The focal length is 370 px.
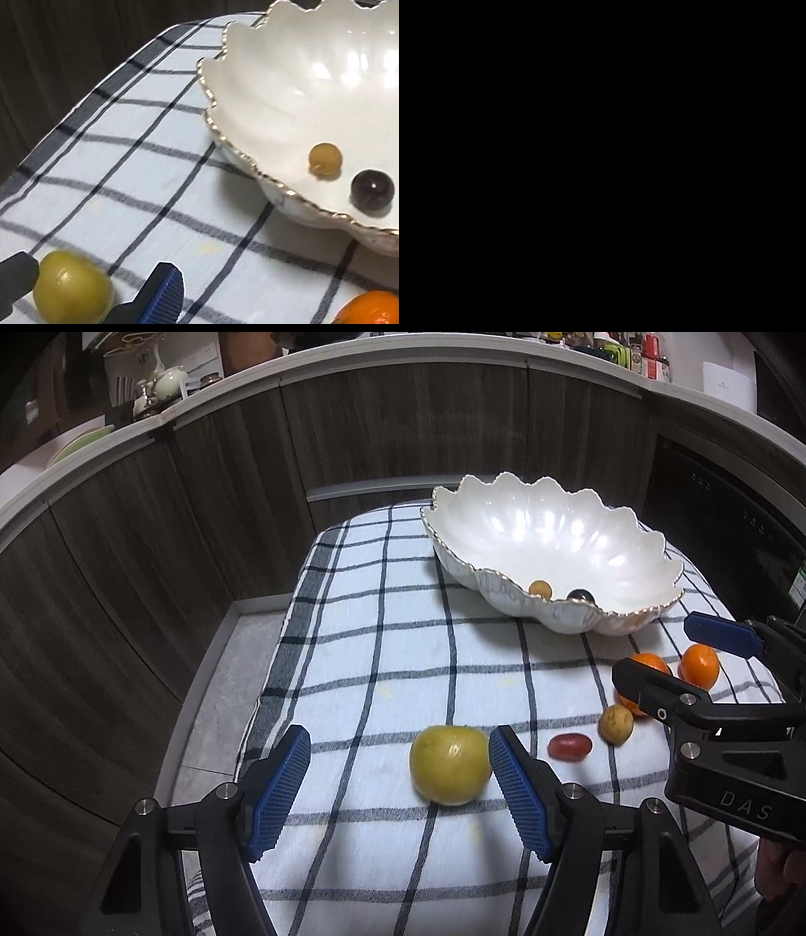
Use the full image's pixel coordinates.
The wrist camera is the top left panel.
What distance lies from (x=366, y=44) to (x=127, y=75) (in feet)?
0.788

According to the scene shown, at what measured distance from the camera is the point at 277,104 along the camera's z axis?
0.976 feet

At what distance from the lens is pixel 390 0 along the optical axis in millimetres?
305

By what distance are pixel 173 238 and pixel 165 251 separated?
0.010m

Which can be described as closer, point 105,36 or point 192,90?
point 192,90

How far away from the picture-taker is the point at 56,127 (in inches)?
12.82

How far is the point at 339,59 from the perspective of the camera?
1.061 ft

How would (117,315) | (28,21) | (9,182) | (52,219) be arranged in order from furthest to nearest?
(28,21) → (9,182) → (52,219) → (117,315)

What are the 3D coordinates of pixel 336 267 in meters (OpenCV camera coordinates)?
(0.078, 0.062, 0.201)

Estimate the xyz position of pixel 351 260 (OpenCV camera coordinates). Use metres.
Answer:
(0.088, 0.059, 0.201)

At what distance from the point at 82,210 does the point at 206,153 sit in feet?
0.336

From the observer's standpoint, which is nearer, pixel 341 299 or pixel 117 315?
pixel 117 315

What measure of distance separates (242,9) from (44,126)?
58.7 cm

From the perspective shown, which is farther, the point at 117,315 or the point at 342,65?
the point at 342,65

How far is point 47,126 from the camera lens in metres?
0.947

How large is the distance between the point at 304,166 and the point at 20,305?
21.6cm

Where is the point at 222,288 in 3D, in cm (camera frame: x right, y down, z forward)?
(1.1, 7.2, 20.4)

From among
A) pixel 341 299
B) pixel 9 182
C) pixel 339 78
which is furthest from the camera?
pixel 339 78

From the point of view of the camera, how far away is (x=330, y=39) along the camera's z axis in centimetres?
32.2

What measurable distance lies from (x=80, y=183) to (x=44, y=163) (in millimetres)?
49

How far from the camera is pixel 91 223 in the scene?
250 mm

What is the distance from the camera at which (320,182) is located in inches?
9.33

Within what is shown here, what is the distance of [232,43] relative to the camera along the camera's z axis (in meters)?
0.284
